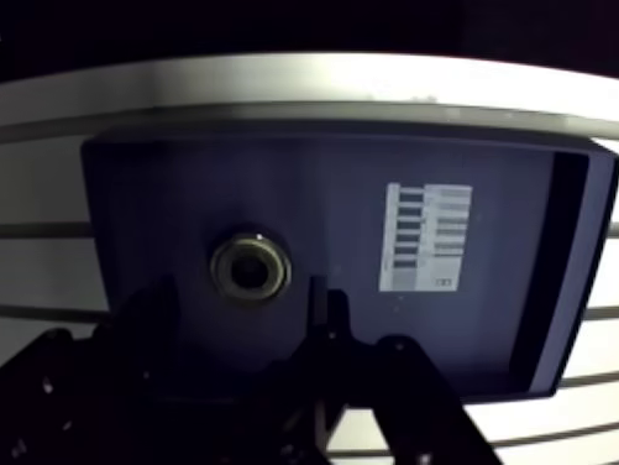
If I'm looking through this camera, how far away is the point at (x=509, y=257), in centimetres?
20
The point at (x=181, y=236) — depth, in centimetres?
20
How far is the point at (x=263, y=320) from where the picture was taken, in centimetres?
21
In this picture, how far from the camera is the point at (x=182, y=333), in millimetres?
218
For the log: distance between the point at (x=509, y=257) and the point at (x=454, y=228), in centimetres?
3
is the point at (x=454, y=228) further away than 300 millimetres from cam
no
